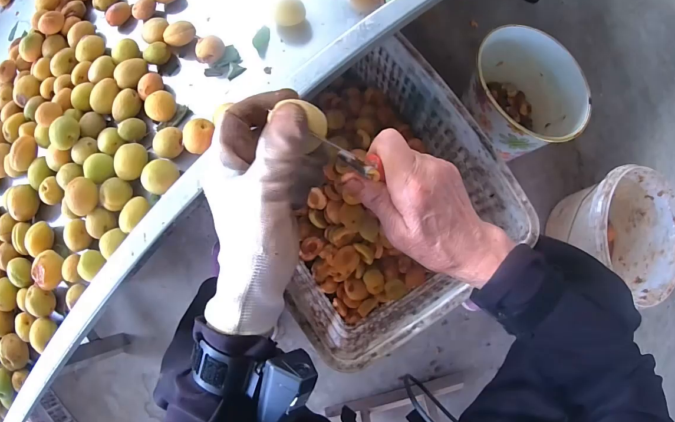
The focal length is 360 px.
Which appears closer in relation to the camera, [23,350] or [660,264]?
[23,350]

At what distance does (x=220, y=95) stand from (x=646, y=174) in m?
0.737

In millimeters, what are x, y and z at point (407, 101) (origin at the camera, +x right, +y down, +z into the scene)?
(124, -194, 614)

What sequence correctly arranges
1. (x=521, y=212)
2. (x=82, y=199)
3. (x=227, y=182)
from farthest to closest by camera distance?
(x=521, y=212) > (x=82, y=199) > (x=227, y=182)

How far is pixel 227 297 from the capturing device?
9.03 inches

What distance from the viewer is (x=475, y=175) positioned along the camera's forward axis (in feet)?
1.797

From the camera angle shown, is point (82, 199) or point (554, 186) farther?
point (554, 186)

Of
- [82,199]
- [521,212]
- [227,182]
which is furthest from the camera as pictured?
[521,212]

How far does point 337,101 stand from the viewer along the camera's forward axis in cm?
70.2

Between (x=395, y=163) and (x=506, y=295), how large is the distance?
134 mm

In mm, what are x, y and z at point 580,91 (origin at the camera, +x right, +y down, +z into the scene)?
(434, -227, 521)

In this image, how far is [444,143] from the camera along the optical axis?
1.901 feet

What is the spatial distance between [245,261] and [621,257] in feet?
2.734

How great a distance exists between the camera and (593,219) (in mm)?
507

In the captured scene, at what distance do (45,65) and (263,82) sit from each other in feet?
1.138

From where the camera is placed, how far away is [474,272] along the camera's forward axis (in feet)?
0.867

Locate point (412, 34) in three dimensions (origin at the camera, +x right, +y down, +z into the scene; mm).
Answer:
(166, -394, 726)

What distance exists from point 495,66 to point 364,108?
0.299 metres

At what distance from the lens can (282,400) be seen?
0.732 ft

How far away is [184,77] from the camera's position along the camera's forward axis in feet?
1.265

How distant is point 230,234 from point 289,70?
8.82 inches

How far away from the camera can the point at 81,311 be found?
29.9 cm

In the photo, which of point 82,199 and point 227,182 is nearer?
point 227,182
